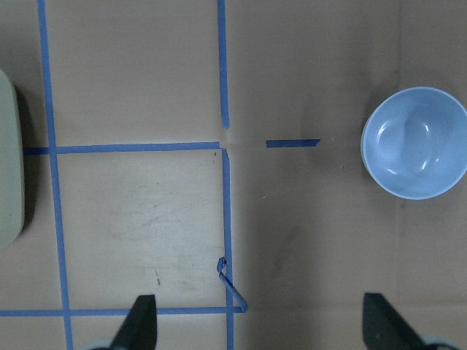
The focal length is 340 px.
Robot, is the blue bowl near x=414, y=138 under 50 cm from your finger tips?
Answer: Yes
